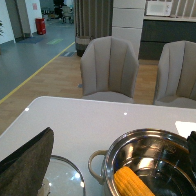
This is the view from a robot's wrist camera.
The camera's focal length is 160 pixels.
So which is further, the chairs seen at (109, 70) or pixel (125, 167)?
chairs seen at (109, 70)
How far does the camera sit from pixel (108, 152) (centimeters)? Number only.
35.8
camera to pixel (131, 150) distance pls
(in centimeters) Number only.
39.9
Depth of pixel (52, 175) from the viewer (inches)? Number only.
18.0
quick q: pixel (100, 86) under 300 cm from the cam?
yep
